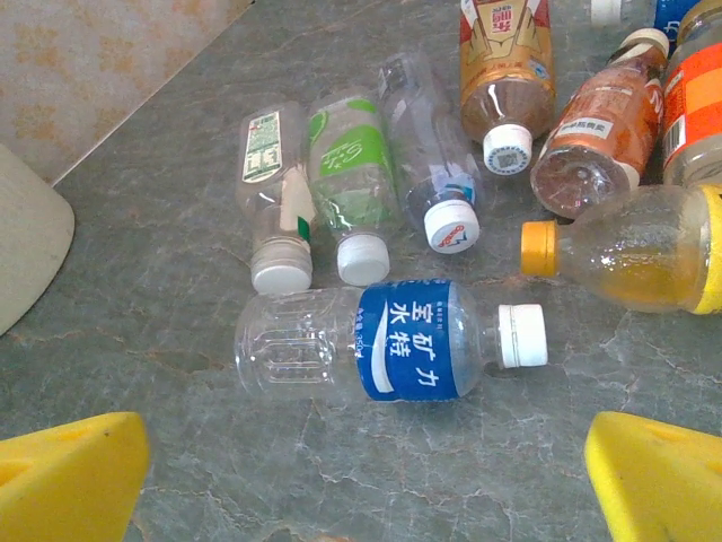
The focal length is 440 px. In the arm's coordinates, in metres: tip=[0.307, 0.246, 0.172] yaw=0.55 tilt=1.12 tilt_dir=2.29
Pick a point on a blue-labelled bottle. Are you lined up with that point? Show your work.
Blue-labelled bottle: at (395, 340)
Going straight down, the gripper lands at: (467, 520)
Offset right in the picture ≈ -0.016 m
Offset up in the picture ≈ 0.069 m
Picture right, in the arm's axes = (cos(yaw), sin(yaw)) = (cos(0.55), sin(0.55)) = (0.853, 0.523)
Picture up, in the arm's axes = (-sin(yaw), cos(yaw)) = (-0.523, 0.853)
Move = offset right × picture right + offset up × picture up = -0.016 × (0.853, 0.523) + 0.069 × (-0.523, 0.853) = (-0.050, 0.050) m
New position = tip + move = (0.307, 0.246) + (-0.050, 0.050) = (0.257, 0.296) m
Length of the move = √((-0.050)² + 0.050²) = 0.071 m
Lined up (within 0.02 m)? 0.071 ≥ 0.02, so no
